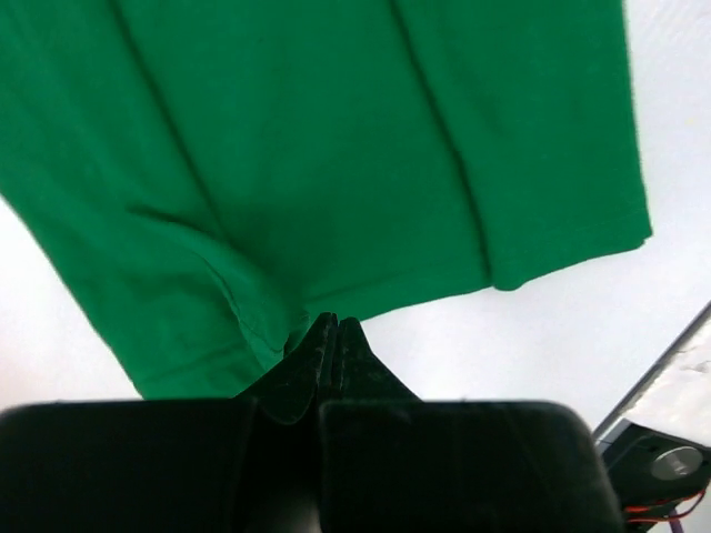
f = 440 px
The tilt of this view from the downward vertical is 28°.
